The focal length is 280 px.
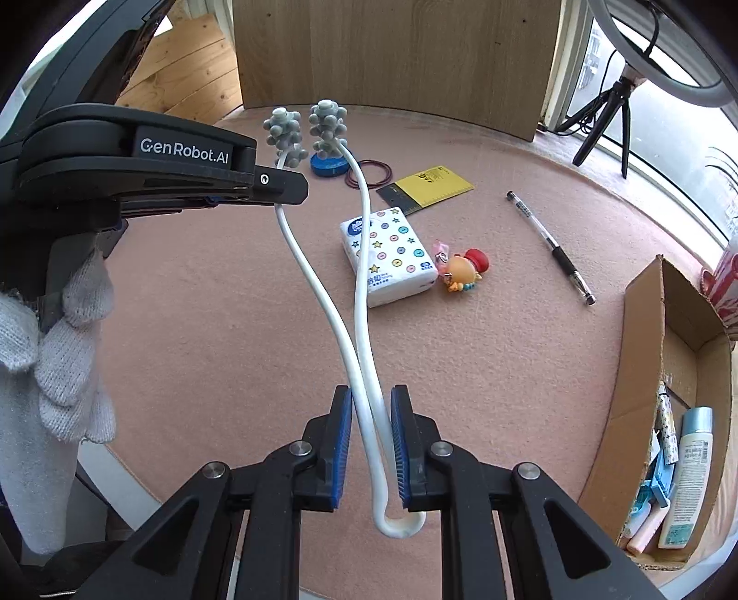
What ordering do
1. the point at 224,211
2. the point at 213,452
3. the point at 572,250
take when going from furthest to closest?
the point at 224,211
the point at 572,250
the point at 213,452

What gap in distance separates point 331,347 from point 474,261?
0.427ft

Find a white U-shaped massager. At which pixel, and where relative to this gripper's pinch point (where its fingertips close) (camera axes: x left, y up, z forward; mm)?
(361, 323), offset (5, 35, 1)

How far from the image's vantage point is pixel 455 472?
0.215 ft

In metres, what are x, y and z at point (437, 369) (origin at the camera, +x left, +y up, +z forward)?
(-0.047, -0.034, 0.194)

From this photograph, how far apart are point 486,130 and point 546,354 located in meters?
0.354

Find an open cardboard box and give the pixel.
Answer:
[669, 369]

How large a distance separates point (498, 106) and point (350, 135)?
233 millimetres

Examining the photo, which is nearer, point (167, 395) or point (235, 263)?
point (167, 395)

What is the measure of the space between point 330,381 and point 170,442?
0.488ft

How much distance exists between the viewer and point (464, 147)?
310 mm

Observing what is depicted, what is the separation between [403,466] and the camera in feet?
0.236

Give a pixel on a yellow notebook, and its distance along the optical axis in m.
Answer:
(434, 184), 0.273 m

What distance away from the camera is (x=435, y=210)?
259 millimetres

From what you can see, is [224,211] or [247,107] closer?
[224,211]

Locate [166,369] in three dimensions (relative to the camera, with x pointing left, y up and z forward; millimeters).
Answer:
(180, -43, 201)

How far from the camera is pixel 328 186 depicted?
11.07 inches

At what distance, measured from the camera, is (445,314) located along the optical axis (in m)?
0.211

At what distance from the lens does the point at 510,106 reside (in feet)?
0.981

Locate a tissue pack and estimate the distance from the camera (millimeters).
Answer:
(392, 258), 201 millimeters

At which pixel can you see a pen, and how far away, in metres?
(556, 247), 0.226 metres

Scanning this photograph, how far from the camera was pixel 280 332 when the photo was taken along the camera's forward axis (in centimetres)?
21.1
